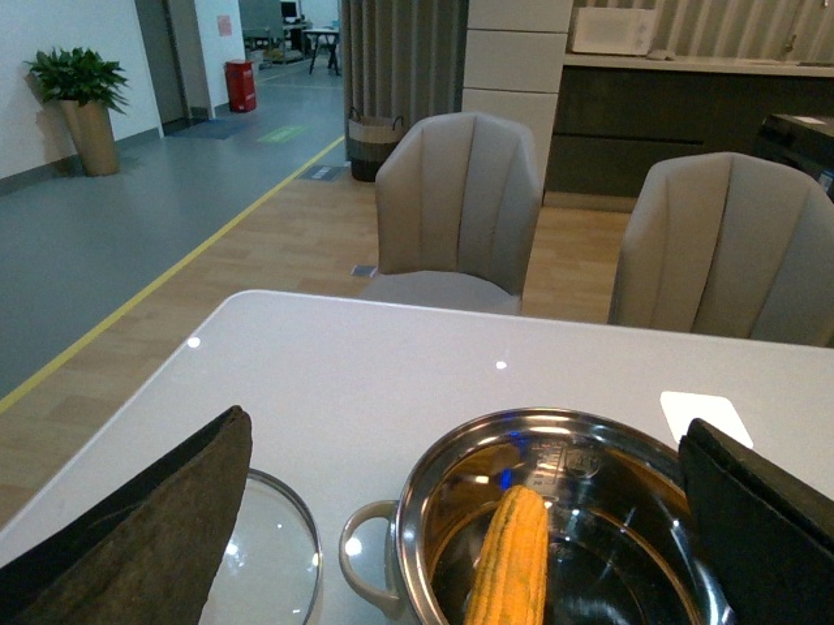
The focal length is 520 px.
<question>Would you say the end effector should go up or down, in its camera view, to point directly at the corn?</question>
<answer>down</answer>
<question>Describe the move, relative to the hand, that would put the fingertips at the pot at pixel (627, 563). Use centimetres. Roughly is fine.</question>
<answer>15 cm right; 29 cm down; 17 cm forward</answer>
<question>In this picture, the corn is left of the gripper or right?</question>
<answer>right</answer>
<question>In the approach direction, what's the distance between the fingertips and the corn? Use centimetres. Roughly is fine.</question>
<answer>approximately 11 cm</answer>
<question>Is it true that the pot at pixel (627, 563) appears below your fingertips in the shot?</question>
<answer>yes</answer>
